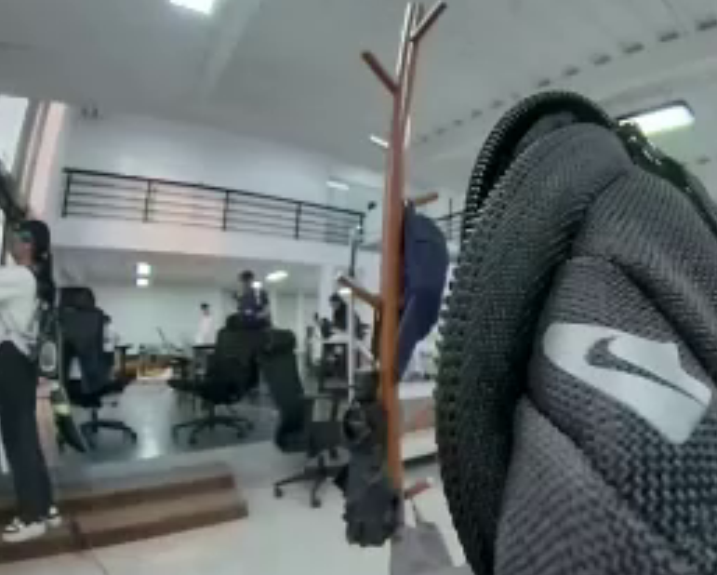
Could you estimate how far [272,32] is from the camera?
104.66 inches

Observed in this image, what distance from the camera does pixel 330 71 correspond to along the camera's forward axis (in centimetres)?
303.8

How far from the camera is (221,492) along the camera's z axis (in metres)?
2.74

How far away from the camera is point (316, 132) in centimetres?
400.1

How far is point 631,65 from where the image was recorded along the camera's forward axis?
211.3cm

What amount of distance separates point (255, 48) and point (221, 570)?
2.92 m

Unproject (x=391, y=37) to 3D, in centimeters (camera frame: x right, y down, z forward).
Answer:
(9.0, -152.5, 258.3)

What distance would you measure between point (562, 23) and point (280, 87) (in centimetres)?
202.8

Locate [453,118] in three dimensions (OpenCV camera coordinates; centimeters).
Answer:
(68.7, -141.1, 346.7)

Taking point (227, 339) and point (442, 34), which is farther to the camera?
point (227, 339)

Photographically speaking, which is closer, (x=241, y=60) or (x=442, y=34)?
(x=442, y=34)

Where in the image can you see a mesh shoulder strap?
[615, 478]

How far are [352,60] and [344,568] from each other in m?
2.97

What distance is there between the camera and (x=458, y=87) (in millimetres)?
3002

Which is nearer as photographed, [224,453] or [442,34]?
[442,34]

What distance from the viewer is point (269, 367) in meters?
3.06

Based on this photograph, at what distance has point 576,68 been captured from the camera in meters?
2.44

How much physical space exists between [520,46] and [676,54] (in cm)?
95.3
